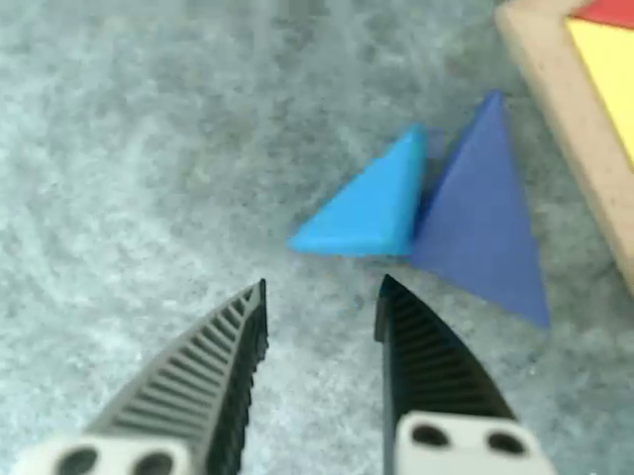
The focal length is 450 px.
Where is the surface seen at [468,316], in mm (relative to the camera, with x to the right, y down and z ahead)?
(47, 24, 137)

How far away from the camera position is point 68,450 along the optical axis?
0.227 ft

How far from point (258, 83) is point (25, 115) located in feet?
0.21

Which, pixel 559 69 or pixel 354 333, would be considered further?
pixel 354 333

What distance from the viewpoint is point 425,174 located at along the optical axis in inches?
4.80

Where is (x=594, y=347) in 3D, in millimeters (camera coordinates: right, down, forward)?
(87, 34, 139)

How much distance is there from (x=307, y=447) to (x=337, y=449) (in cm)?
1.0

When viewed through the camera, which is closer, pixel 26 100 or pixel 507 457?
pixel 507 457

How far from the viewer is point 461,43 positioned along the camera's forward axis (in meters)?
0.11

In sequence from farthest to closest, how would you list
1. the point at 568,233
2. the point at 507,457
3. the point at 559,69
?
the point at 568,233 → the point at 559,69 → the point at 507,457

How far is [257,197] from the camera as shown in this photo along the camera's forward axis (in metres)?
0.13

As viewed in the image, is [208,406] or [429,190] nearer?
[208,406]

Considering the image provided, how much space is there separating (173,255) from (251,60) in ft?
0.20

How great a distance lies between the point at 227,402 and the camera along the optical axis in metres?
0.09

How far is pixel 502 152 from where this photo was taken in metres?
0.11

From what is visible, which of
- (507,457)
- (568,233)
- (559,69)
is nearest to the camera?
(507,457)

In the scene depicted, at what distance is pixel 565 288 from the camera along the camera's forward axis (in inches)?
5.22

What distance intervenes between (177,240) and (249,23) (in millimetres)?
62

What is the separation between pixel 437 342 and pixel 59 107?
0.372ft

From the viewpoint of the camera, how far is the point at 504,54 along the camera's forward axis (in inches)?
4.37

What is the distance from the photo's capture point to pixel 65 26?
0.370ft

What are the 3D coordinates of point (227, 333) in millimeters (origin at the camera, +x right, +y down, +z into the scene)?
(-20, 22, 103)

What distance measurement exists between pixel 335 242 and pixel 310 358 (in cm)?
4.8
